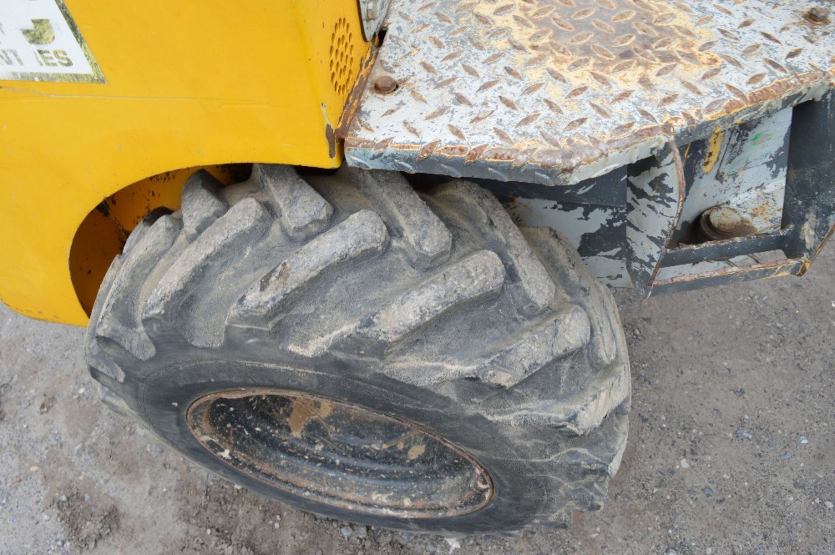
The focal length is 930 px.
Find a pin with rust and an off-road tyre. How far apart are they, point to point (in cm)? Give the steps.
Pin with rust: pixel (724, 224), depth ≈ 122.0 cm
Off-road tyre: pixel (374, 340), depth ≈ 107.2 cm
Offset in the image plane ≈ 47.2 cm
Depth offset = 122.0 − 107.2 = 14.8 cm
Distance = √(offset in the image plane² + depth offset²) = √(47.2² + 14.8²) = 49.5 cm
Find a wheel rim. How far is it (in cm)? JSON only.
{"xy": [340, 454], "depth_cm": 151.3}
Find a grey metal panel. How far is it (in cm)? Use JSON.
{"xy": [651, 214], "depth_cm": 111.5}
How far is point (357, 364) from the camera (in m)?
1.108
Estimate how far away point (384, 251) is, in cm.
108.9
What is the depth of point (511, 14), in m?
1.145
